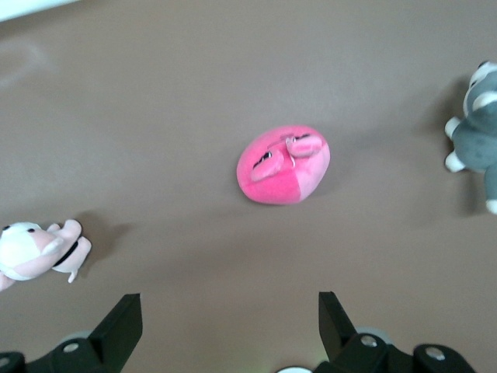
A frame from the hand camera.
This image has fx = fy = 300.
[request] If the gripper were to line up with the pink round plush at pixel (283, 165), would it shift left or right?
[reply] I'd say right.
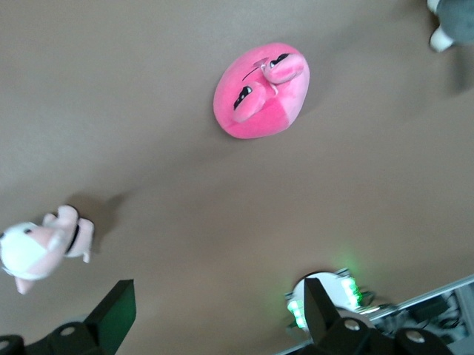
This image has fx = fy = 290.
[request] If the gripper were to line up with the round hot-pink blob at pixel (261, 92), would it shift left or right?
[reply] I'd say right.
